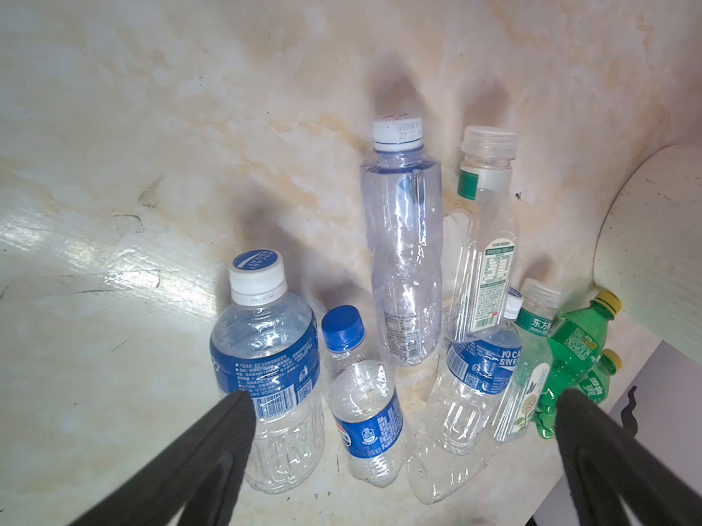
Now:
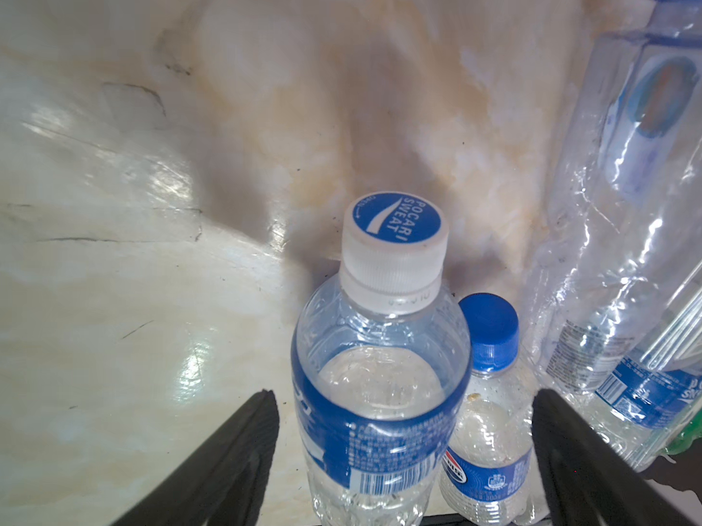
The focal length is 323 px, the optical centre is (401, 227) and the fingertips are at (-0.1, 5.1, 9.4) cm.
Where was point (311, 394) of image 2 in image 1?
[218, 355]
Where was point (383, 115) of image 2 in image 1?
[256, 212]
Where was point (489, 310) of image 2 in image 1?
[344, 313]
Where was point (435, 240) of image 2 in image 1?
[272, 268]
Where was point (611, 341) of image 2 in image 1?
[406, 319]
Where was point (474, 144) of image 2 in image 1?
[314, 219]
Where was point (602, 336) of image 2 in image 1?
[401, 317]
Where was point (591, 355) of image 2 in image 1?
[401, 331]
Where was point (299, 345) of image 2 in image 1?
[213, 333]
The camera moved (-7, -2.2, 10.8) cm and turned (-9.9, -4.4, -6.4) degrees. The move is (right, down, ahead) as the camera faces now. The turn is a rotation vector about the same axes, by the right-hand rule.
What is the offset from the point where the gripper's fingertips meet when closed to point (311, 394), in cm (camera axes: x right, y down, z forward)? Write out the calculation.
Match in image 1: (218, 355)
Lens distortion: small
Without the rotation = (218, 355) rotated by (9.9, 4.4, 6.4) degrees = (248, 273)
Shift in y = 273 - 394 = -121 px
Pixels from centre = 273 - 227 = 46 px
Depth = (focal length * move down - pixels from centre * move ahead) / shift = (323 * (-2.2) - 46 * 10.8) / (-121) = (-710.6 - 496.8) / (-121) = -1207.4 / (-121) = 10.0 cm
Right of the camera ≈ -2.8 cm
Down from the camera ≈ 4.9 cm
Offset = (right, down, depth) - fingertips = (-2.8, 4.9, 10.0) - (-0.1, 5.1, 9.4) = (-2.7, -0.2, 0.6) cm
Between the fingers? maybe
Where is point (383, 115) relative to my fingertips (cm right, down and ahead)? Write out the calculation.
Match in image 1: (256, 212)
Lens distortion: small
Without the rotation = (256, 212) rotated by (9.9, 4.4, 6.4) degrees = (287, 142)
Shift in x = 287 - 383 = -96 px
Pixels from centre = 287 - 401 = -114 px
Depth = (focal length * move right - pixels from centre * move ahead) / shift = (323 * (-7) - (-114) * 10.8) / (-96) = (-2261 - (-1231.2)) / (-96) = -1029.8 / (-96) = 10.7 cm
Right of the camera ≈ -0.6 cm
Down from the camera ≈ -3.5 cm
Offset = (right, down, depth) - fingertips = (-0.6, -3.5, 10.7) - (-0.1, 5.1, 9.4) = (-0.5, -8.6, 1.3) cm
Between the fingers? no
